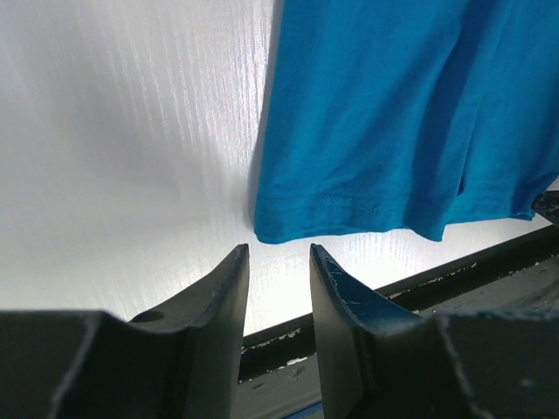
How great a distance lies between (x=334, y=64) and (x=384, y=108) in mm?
35

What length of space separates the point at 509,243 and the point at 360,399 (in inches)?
10.62

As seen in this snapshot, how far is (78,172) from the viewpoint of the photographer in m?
0.132

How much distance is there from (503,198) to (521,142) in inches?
1.54

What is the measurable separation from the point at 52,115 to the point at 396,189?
158 millimetres

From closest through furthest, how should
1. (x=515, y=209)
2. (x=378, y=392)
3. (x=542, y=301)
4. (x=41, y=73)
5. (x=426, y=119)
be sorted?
(x=378, y=392), (x=41, y=73), (x=426, y=119), (x=515, y=209), (x=542, y=301)

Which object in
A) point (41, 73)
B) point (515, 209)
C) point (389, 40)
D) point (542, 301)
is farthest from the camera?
point (542, 301)

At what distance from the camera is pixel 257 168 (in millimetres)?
160

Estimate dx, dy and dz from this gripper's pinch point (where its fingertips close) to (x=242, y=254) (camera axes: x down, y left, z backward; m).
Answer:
(-0.001, 0.014, 0.014)

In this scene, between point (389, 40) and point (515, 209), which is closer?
point (389, 40)

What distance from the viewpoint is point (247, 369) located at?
0.722ft

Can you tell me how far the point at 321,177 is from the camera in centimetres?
16.9

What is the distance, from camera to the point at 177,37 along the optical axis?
0.125 m

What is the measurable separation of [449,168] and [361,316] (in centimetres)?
13.2

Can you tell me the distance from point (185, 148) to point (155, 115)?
0.058ft

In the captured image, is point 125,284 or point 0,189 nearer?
point 0,189

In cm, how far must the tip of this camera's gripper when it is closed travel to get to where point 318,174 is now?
4.5

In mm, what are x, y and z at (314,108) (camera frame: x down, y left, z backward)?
(-46, -14, -151)

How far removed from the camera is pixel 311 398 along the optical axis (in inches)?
10.02

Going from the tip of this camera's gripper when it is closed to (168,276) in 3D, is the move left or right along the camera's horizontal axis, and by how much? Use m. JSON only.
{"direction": "left", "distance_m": 0.055}

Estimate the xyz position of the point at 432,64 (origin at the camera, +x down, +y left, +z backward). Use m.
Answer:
(-0.072, -0.073, -0.164)

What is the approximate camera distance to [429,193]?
184mm

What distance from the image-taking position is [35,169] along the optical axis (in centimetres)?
12.6

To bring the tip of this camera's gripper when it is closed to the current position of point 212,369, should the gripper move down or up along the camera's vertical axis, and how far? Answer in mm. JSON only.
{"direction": "down", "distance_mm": 21}

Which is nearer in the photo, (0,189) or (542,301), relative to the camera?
(0,189)

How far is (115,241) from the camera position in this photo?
0.150m

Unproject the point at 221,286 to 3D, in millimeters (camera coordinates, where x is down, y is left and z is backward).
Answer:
(21, 17, -97)
